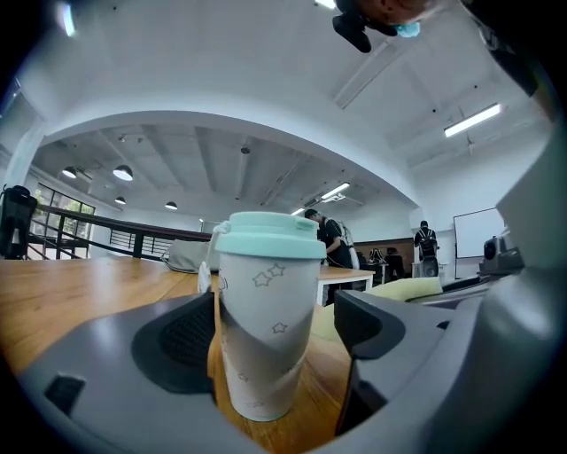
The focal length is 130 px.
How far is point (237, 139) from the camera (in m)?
2.787
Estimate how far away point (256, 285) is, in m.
0.070
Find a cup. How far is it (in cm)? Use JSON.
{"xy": [272, 254], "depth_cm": 6.8}
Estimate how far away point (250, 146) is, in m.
3.019
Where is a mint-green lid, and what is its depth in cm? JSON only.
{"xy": [257, 241], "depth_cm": 6.9}
